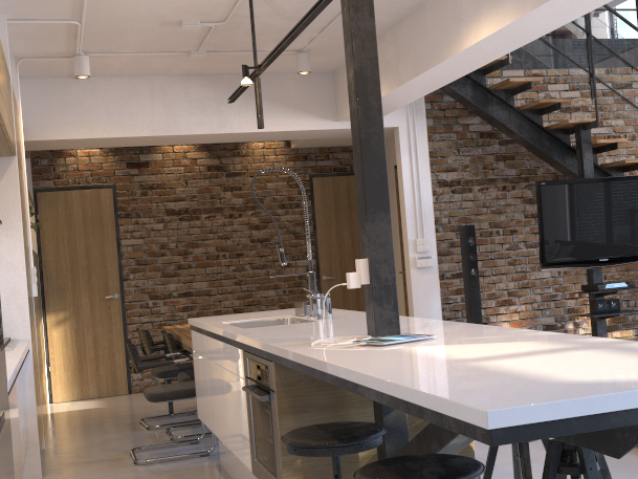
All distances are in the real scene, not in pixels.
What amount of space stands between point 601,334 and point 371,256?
5176mm

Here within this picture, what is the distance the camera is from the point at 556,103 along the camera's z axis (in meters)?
7.99

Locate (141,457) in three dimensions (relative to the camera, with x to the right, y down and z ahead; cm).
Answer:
(-117, 144, 618)

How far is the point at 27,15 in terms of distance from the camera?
5837 mm

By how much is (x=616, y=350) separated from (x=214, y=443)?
158 inches

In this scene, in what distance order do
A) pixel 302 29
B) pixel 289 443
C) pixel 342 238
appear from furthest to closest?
1. pixel 342 238
2. pixel 302 29
3. pixel 289 443

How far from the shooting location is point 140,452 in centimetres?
636

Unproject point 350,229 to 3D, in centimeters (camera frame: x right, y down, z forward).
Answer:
(35, -11, 1014)

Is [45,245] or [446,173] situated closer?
[446,173]

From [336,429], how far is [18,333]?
10.5ft

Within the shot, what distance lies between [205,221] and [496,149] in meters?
3.10

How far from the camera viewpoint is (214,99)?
8.04m

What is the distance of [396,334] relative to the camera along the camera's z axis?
11.4 feet

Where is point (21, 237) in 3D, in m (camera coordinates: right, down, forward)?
(-1.82, -0.01, 5.75)

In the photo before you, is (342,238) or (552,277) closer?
(552,277)

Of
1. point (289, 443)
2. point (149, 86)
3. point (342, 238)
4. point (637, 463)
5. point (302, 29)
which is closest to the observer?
point (289, 443)

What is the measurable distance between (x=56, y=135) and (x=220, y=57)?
1524 millimetres

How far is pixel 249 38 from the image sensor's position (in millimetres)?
6841

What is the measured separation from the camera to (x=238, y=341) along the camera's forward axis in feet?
13.8

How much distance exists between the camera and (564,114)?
893cm

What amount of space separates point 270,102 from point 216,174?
5.98 feet

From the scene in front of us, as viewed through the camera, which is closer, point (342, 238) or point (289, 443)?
point (289, 443)

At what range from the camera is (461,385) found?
6.80ft
